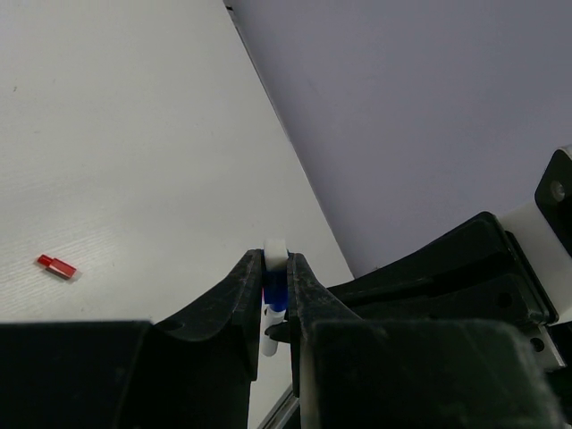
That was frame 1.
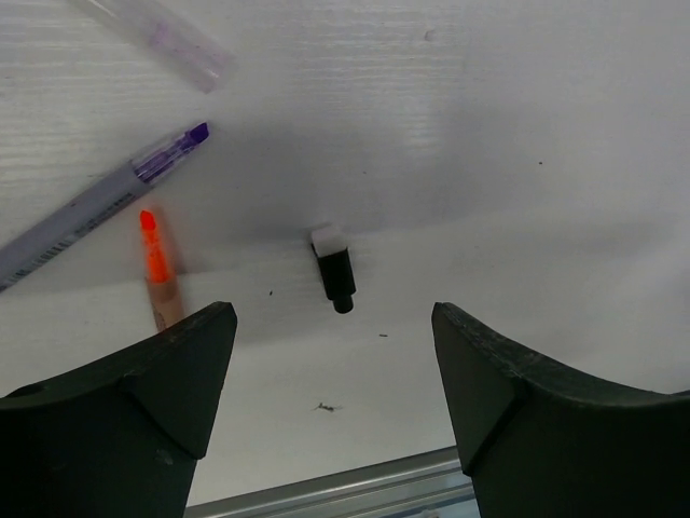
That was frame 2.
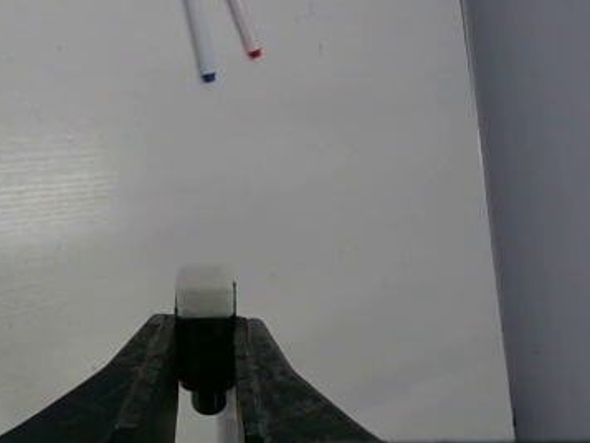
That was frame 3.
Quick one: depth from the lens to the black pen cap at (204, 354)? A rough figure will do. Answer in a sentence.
It's roughly 13 cm from the lens.
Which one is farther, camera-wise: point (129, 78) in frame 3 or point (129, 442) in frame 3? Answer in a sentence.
I'd go with point (129, 78) in frame 3.
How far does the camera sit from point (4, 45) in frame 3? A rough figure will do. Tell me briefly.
Maybe 36 cm.
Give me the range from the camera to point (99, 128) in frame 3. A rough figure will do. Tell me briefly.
Around 40 cm.
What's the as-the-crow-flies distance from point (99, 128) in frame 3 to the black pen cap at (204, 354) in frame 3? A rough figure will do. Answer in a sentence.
It's about 30 cm.
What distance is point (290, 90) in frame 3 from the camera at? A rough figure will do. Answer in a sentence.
The camera is 51 cm from point (290, 90) in frame 3.
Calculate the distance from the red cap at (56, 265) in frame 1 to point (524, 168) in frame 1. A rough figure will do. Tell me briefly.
Around 69 cm, point to point.
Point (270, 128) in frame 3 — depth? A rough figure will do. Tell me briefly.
Close to 49 cm.
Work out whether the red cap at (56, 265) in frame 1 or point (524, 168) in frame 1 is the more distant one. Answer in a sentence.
My answer is point (524, 168) in frame 1.
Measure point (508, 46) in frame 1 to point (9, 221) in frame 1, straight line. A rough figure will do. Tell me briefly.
Straight line: 72 cm.
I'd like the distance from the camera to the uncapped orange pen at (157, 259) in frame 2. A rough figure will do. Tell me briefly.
15 cm.
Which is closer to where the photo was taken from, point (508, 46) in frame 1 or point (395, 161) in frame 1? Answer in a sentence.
Point (508, 46) in frame 1 is closer.
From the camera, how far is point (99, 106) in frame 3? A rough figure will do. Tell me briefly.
40 cm from the camera.
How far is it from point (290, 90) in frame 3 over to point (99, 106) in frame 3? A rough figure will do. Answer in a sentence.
They're about 16 cm apart.
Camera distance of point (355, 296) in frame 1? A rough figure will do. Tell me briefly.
Close to 19 cm.
